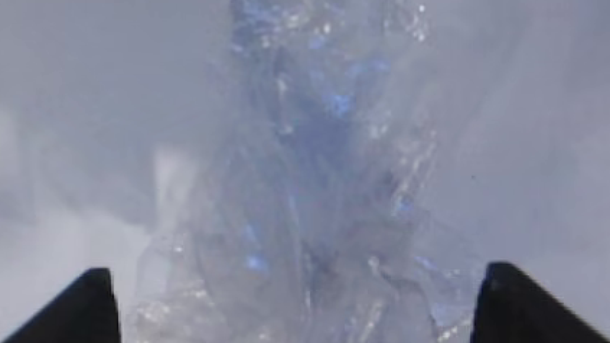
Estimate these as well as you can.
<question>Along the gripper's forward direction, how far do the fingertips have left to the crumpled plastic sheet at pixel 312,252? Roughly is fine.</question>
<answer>3 cm</answer>
